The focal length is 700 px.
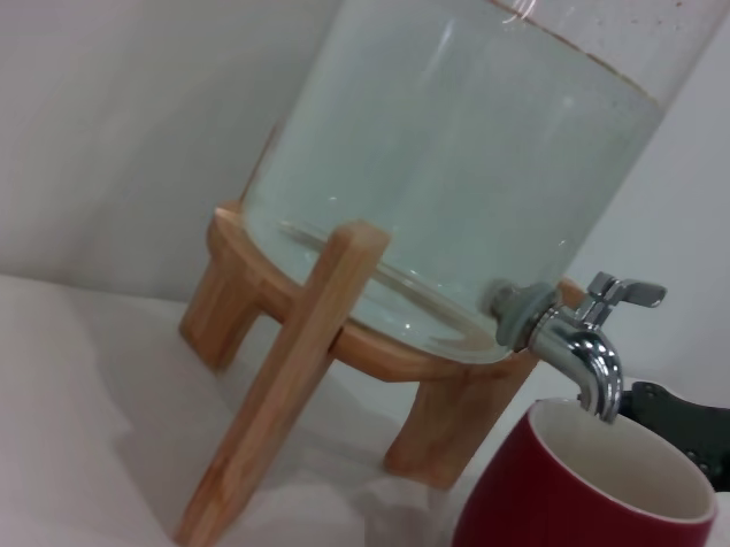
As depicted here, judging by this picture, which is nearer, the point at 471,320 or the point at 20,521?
the point at 20,521

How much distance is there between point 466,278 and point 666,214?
0.45 m

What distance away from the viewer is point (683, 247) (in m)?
0.72

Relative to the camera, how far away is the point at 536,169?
0.27 m

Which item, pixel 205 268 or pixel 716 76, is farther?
pixel 716 76

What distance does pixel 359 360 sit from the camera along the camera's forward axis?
25.8cm

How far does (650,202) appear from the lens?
0.65m

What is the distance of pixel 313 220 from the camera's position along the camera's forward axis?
0.31m

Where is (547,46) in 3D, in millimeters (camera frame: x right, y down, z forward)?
(64, -80, 248)

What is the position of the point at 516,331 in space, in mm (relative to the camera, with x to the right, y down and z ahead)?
(62, 24, 286)

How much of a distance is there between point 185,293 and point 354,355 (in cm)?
22.1

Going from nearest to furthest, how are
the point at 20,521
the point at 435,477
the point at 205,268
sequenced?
the point at 20,521 < the point at 435,477 < the point at 205,268

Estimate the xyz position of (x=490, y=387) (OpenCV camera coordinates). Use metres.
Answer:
(0.065, 0.060, 0.367)

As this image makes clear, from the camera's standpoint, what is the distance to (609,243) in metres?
0.65

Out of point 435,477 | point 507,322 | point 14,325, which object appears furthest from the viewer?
point 435,477

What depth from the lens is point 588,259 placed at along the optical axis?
0.65m

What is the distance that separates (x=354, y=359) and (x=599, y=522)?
0.10 m

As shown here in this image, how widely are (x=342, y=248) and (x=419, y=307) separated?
8.6 cm

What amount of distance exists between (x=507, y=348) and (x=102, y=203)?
232 millimetres

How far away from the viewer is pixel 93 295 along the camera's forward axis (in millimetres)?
399

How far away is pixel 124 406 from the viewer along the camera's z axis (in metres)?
0.32

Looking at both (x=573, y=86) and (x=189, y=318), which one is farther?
(x=189, y=318)

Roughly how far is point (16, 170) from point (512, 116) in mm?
245
